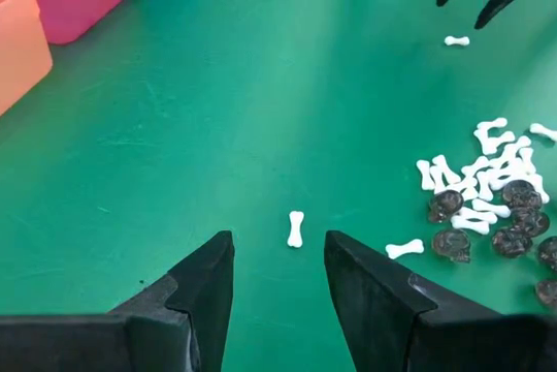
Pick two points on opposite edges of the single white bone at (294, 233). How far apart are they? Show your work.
Real size ~ 2.6 cm
Endpoints: (294, 247), (296, 211)
Apparent size = sqrt((296 - 294)**2 + (247 - 211)**2) = 36 px
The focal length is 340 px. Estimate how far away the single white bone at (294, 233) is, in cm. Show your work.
Distance from the camera = focal length * real size / apparent size = 340 * 2.6 / 36 = 24.6 cm
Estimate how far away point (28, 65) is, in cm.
26.5
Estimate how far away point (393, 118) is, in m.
0.292
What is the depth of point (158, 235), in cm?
22.1
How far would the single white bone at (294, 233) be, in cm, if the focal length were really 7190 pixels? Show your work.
Distance from the camera = focal length * real size / apparent size = 7190 * 2.6 / 36 = 519.3 cm
